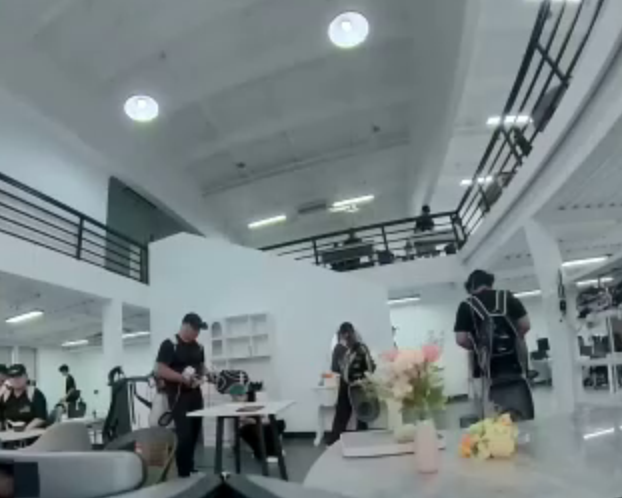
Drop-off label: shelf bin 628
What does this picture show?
It shows people in dark clothing in a large white two-level workspace, with flowers on a table in the foreground.
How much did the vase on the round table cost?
Can't tell from the photo.
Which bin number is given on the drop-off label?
The label gives bin 628.
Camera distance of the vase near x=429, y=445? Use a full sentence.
The estimated depth of the vase near x=429, y=445 from the camera is 2.0 feet.
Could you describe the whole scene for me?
This is a bright, high-ceilinged indoor space with white walls and an upper level edged by black railings. Several people in dark clothes are standing or sitting around the ground floor, some near tables. In the foreground, a pale table holds flowers in a vase and a yellow bunch lying beside it.
